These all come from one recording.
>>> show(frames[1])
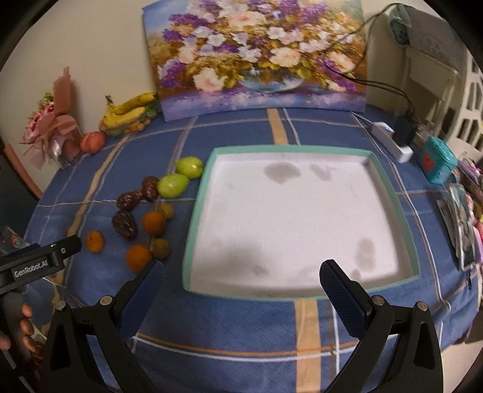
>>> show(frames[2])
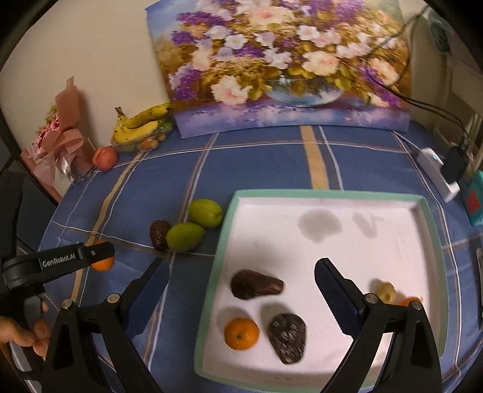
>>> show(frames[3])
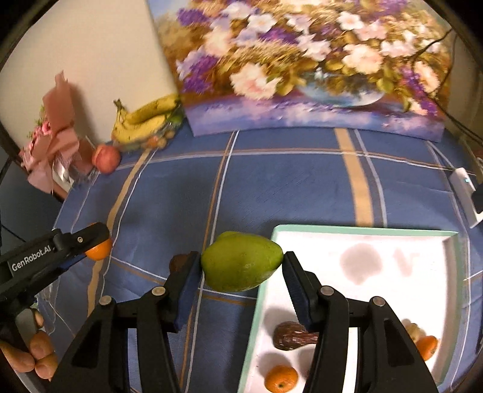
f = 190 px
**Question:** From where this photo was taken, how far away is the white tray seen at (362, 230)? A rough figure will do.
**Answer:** about 0.18 metres

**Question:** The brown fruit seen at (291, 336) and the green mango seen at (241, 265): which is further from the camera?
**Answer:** the brown fruit

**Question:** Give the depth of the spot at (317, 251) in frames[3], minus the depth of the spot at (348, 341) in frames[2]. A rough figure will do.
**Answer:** 0.07 metres

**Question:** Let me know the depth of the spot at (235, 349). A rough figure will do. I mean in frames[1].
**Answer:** about 0.14 metres

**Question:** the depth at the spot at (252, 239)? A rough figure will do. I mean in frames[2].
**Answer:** about 0.23 metres

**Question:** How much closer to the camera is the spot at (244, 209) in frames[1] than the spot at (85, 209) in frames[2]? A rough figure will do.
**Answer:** 0.11 metres

